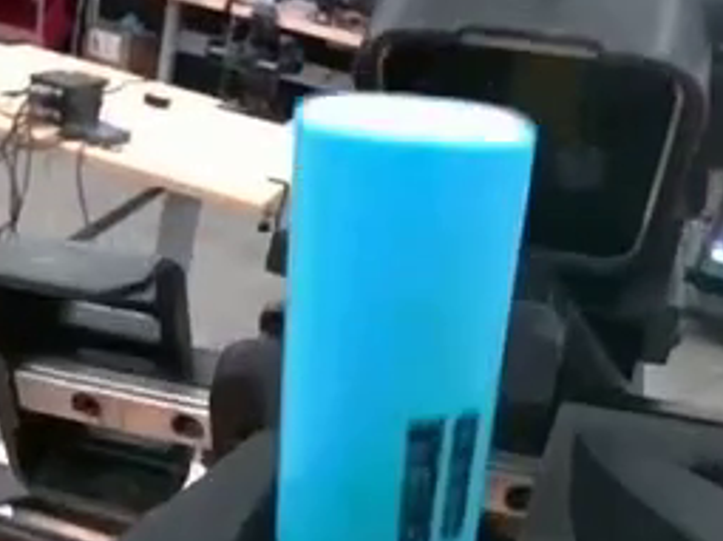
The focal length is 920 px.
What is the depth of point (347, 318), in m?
0.075
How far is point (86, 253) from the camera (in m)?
0.165
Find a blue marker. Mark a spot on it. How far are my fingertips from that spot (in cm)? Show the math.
Where the fingertips would meet: at (441, 480), depth ≈ 11.0 cm
Blue marker: at (415, 165), depth ≈ 7.0 cm
Ahead = object depth − fingertip depth = 7.0 − 11.0 = -4.0 cm
Right of the fingertips ≈ -0.6 cm
Down from the fingertips ≈ -3.1 cm
Distance = √(ahead² + right² + down²) = √((-4.0)² + (-0.6)² + (-3.1)²) = 5.1 cm
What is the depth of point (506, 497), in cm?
15.3
